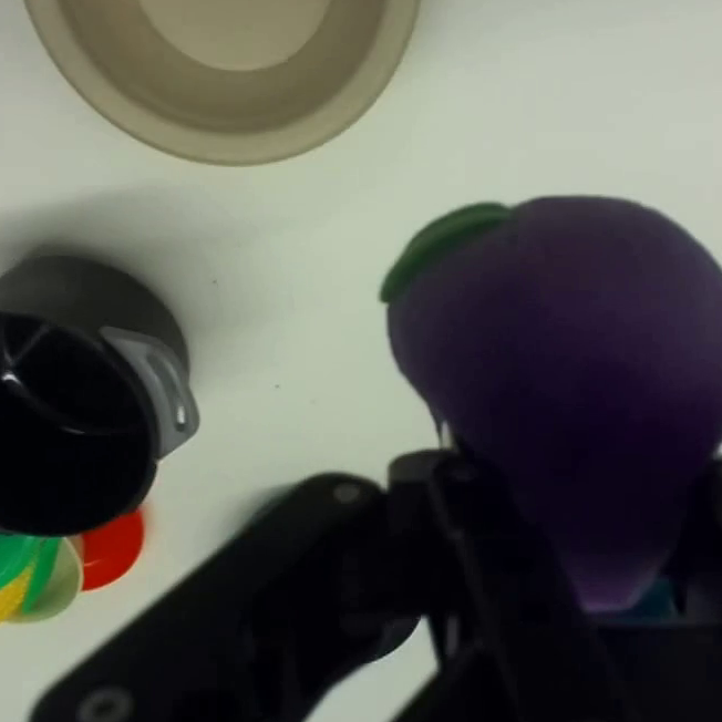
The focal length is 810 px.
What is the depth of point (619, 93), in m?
0.38
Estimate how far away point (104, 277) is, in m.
0.38
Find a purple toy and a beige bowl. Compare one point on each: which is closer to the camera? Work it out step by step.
Purple toy: pixel (570, 339), depth ≈ 13.4 cm
Beige bowl: pixel (226, 38), depth ≈ 35.8 cm
Depths: 13.4 < 35.8
Closer to the camera: purple toy
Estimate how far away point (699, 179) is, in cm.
39.4
